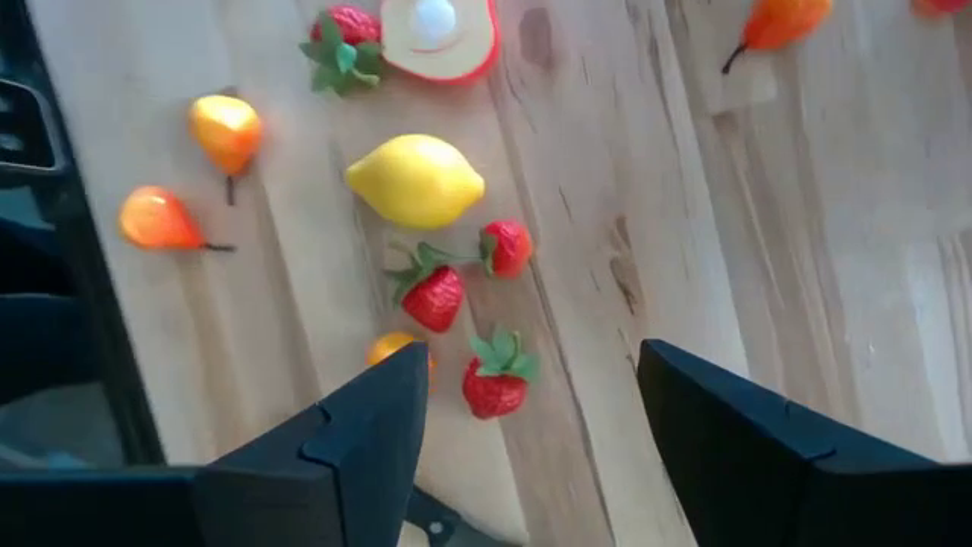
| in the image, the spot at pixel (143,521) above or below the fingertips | Below. |
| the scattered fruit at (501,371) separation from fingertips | 12.8 centimeters. |
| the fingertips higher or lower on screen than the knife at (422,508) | Higher. |
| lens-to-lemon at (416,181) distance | 21.3 centimeters. |
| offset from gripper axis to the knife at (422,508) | 4.9 centimeters to the left / 14.5 centimeters down. |
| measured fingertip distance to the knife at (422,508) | 18.1 centimeters. |
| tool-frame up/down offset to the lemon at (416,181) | 1.8 centimeters up. |
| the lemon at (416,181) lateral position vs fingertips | 4.5 centimeters to the left. |
